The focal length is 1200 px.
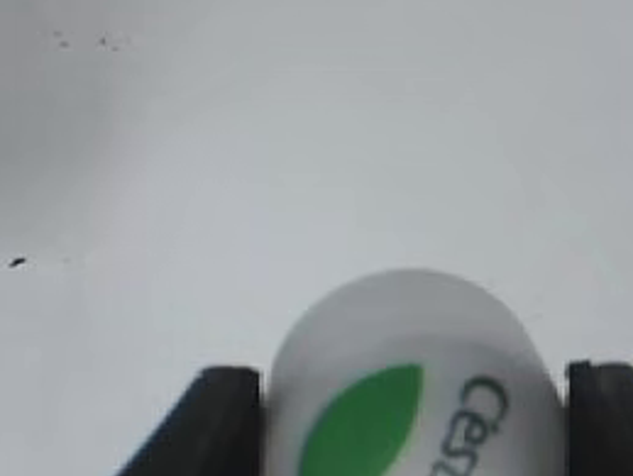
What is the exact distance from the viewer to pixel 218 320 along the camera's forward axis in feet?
1.001

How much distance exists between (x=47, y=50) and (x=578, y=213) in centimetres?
13.5

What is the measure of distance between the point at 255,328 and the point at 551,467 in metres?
0.197

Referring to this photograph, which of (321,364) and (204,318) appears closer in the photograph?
(321,364)

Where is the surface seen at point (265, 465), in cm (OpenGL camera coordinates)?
(-0.5, -2.1, -11.4)

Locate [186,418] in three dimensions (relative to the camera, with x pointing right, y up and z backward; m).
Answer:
(-0.011, -0.016, -0.106)

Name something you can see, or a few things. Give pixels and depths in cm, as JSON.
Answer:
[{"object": "white cap", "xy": [414, 438], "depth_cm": 10.9}]

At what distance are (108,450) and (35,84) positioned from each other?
0.094 metres

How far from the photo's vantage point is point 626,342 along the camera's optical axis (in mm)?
295

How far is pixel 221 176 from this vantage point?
0.298 m

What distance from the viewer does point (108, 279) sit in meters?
0.306

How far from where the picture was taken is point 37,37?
0.972 ft

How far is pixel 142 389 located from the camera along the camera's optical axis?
1.018 feet

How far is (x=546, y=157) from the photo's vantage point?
11.36 inches

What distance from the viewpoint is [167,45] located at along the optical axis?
293 mm

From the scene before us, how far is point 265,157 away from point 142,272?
0.139 feet

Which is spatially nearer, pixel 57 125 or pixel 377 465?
pixel 377 465

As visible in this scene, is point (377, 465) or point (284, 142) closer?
point (377, 465)
